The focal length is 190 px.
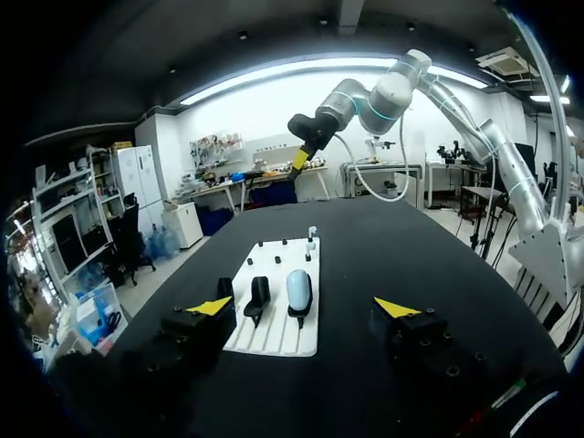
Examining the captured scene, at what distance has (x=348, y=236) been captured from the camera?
0.458 m

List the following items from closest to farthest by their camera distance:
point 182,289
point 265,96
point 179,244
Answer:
point 182,289
point 179,244
point 265,96

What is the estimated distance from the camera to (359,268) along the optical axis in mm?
331

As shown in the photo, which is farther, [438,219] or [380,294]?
[438,219]

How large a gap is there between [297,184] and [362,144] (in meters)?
1.275

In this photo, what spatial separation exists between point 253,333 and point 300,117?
448mm

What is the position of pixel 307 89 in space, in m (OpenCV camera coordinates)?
(0.026, -2.372, 2.644)

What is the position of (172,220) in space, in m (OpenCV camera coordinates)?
(-1.908, -0.135, 2.301)

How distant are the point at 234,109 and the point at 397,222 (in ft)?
11.649

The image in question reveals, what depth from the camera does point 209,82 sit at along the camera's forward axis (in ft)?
7.414

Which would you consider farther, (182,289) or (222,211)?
(222,211)

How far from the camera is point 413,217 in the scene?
505mm

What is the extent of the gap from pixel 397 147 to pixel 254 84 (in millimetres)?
2743

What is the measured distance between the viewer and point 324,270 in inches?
13.54

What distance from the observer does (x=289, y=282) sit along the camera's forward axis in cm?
22.2

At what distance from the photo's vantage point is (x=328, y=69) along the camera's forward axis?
2.461 metres

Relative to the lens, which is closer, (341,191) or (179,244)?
(179,244)

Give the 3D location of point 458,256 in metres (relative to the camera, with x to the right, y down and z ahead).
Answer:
(0.304, 0.054, 0.291)

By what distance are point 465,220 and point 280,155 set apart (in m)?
3.062

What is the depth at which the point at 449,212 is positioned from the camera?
2.358m

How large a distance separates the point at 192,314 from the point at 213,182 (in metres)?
3.647

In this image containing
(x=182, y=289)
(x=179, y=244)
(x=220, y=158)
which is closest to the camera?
(x=182, y=289)

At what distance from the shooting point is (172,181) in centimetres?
299.1
